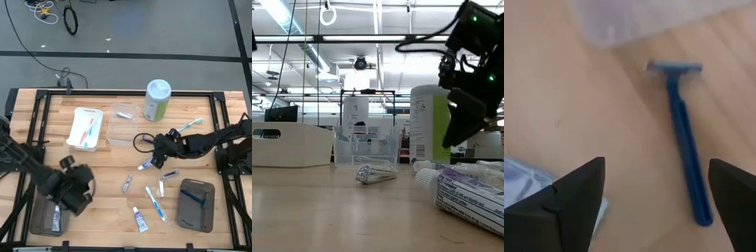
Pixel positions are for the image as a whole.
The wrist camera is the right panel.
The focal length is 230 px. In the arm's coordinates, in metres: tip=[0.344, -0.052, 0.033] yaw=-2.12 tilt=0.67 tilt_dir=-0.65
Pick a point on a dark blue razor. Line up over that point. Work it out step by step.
Dark blue razor: pixel (687, 151)
Going straight down, the gripper lands at: (650, 175)
Gap right in the image ≈ 0.025 m
Gap up in the image ≈ 0.015 m
Image right, in the arm's axes = (cos(yaw), sin(yaw)) = (cos(-2.12), sin(-2.12)) = (-0.522, -0.853)
Image up, in the arm's axes = (-sin(yaw), cos(yaw)) = (0.853, -0.522)
Move = gap right × image right + gap up × image up = 0.025 × (-0.522, -0.853) + 0.015 × (0.853, -0.522) = (0.000, -0.029) m
New position = tip + move = (0.344, -0.052) + (0.000, -0.029) = (0.344, -0.081) m
Distance to move = √(0.000² + (-0.029)²) = 0.029 m
Lined up to begin with (within 0.02 m)? 0.029 ≥ 0.02, so no
